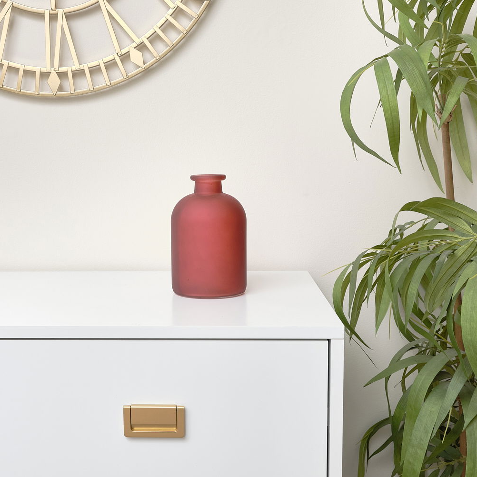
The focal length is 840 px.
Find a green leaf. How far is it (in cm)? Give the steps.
Pixel: (422, 391)
Edges: (401, 461), (445, 350)
Apparent size = sqrt((445 - 401)^2 + (461 - 350)^2) = 119 px
Real size ≈ 15.2 cm
Depth = focal length * real size / apparent size = 840 * 15.2 / 119 = 107.3 cm
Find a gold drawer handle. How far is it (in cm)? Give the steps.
Pixel: (154, 421)
Edges: (123, 420), (183, 422)
Apparent size = sqrt((183 - 123)^2 + (422 - 420)^2) = 60 px
Real size ≈ 7.6 cm
Depth = focal length * real size / apparent size = 840 * 7.6 / 60 = 106.4 cm
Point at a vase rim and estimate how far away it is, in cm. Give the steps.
Pixel: (207, 177)
Edges: (191, 178), (225, 177)
Apparent size = sqrt((225 - 191)^2 + (178 - 177)^2) = 34 px
Real size ≈ 5.0 cm
Depth = focal length * real size / apparent size = 840 * 5.0 / 34 = 123.5 cm
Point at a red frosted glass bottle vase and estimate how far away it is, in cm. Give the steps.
Pixel: (208, 242)
Edges: (207, 174), (209, 297)
Apparent size = sqrt((209 - 207)^2 + (297 - 174)^2) = 123 px
Real size ≈ 17.1 cm
Depth = focal length * real size / apparent size = 840 * 17.1 / 123 = 116.8 cm
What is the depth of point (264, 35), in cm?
136.3
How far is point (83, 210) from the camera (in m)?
1.39
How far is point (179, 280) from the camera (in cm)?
118.8
